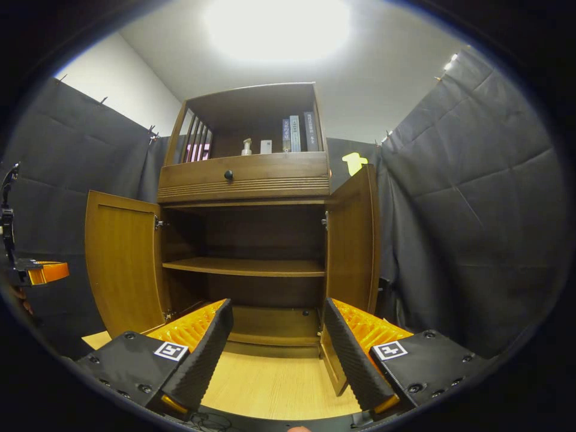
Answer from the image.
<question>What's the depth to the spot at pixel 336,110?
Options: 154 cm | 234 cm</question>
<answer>154 cm</answer>
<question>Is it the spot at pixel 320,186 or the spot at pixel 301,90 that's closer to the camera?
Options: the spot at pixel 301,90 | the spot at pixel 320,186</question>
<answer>the spot at pixel 320,186</answer>
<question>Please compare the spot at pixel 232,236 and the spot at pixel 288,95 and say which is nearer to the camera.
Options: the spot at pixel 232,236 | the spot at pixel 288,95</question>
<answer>the spot at pixel 288,95</answer>
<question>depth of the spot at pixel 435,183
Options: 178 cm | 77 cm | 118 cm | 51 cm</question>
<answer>77 cm</answer>
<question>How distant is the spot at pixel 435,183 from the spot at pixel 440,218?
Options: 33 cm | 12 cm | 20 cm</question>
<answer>20 cm</answer>
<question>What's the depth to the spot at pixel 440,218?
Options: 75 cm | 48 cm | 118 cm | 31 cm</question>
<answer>75 cm</answer>
